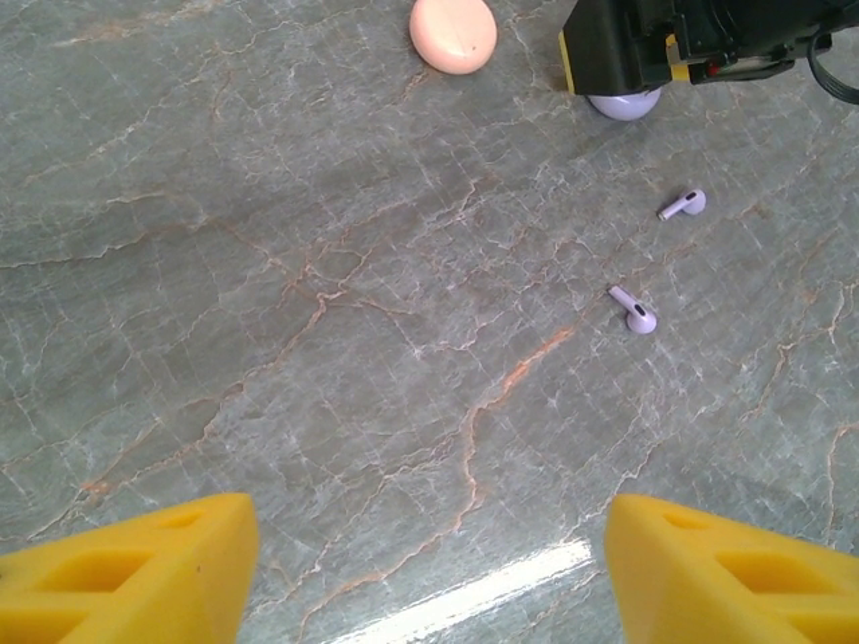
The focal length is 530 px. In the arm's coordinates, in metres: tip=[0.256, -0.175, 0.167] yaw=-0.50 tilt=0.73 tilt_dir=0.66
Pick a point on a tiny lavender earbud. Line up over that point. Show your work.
Tiny lavender earbud: at (639, 318)
Spot straight below the gripper: (319, 467)
Error right in the picture ~ 0.172 m
Error up in the picture ~ 0.077 m
Picture right, in the arm's axes = (cos(yaw), sin(yaw)) = (cos(-0.50), sin(-0.50)) = (0.878, -0.479)
Picture up, in the arm's axes = (-sin(yaw), cos(yaw)) = (0.479, 0.878)
Move = error right * picture right + error up * picture up = 0.172 * (0.878, -0.479) + 0.077 * (0.479, 0.878) = (0.188, -0.015) m
New position = tip + move = (0.256, -0.175) + (0.188, -0.015) = (0.444, -0.190) m
Length of the move = sqrt(0.188**2 + (-0.015)**2) = 0.189 m
Lined up already (within 0.02 m)? 0.189 >= 0.02, so no
